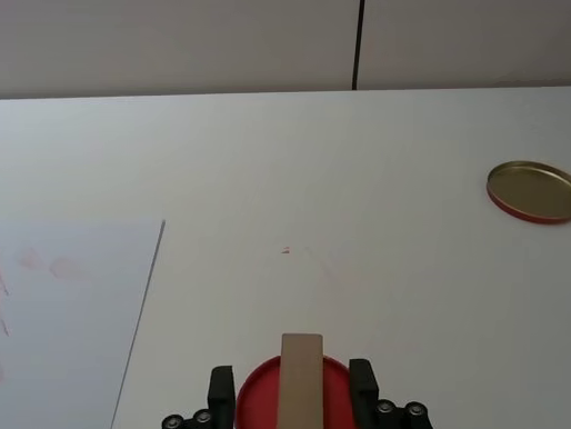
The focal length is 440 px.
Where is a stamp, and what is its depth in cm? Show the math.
Position in the image: (301, 393)
Endpoints: (278, 397), (322, 397)
Size in pixels = 322 - 278 = 44 px
Real size ~ 1.7 cm
Distance from the camera = focal length * real size / size in pixels = 440 * 1.7 / 44 = 17.0 cm
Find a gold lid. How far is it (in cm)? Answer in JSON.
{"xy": [536, 190], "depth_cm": 32.4}
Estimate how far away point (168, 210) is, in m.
0.323
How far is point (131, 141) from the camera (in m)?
0.378
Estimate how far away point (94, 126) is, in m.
0.395
